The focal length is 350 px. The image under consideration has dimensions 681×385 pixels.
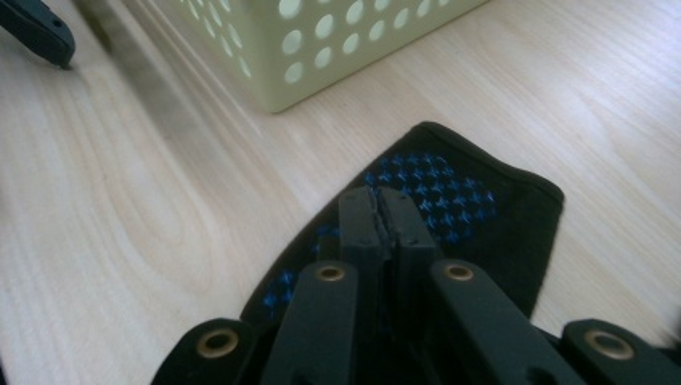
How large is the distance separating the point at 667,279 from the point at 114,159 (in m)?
0.230

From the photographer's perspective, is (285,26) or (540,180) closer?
(285,26)

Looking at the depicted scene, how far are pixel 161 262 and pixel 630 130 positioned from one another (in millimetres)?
219

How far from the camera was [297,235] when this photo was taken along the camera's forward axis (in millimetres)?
134

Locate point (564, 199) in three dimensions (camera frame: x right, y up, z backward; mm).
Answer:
(97, -3, -150)

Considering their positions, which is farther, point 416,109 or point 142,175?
point 416,109

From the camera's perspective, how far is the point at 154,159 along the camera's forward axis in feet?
0.486

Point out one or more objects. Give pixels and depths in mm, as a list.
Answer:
- black glove (482, 199): 128 mm

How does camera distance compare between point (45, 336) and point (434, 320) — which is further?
point (45, 336)

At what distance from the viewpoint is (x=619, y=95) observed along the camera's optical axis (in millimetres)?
179

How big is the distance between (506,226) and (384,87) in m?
0.088

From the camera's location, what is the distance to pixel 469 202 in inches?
4.98

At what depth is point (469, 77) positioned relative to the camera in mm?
178

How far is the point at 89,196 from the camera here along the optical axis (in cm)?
13.9

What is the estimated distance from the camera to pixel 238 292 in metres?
0.126

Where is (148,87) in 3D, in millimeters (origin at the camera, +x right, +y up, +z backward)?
(-91, 50, -165)

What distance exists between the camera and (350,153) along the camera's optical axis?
0.506ft

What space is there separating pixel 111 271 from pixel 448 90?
0.545 ft
